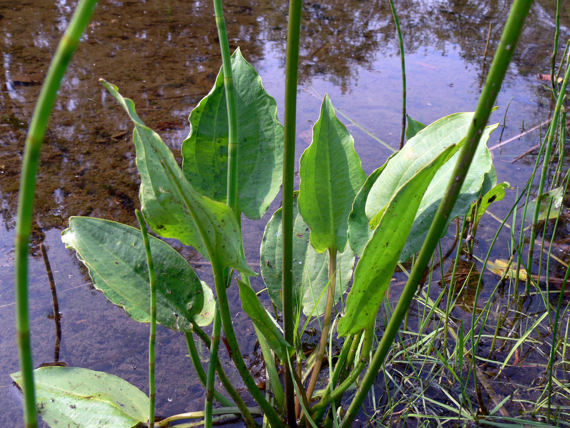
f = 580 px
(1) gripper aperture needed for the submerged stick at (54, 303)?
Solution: Looks like 0.2 in.
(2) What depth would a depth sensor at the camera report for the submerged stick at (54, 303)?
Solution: About 22.7 in from the camera.
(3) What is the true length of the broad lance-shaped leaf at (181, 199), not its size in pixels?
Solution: It's 6.1 in long.
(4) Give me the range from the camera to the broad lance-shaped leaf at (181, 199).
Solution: Roughly 14.8 in from the viewpoint.
